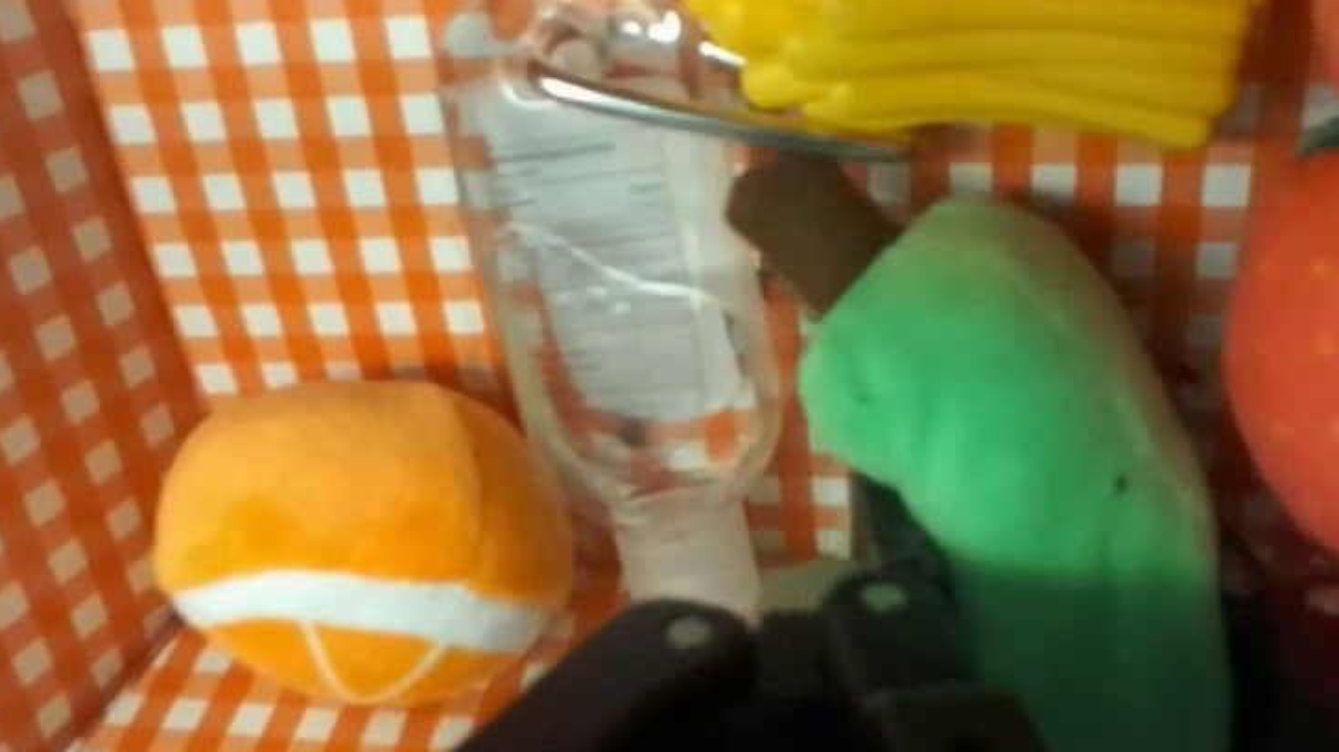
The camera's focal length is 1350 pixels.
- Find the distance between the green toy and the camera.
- 143 mm
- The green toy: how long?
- 81 mm
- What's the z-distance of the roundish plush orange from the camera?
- 179 mm
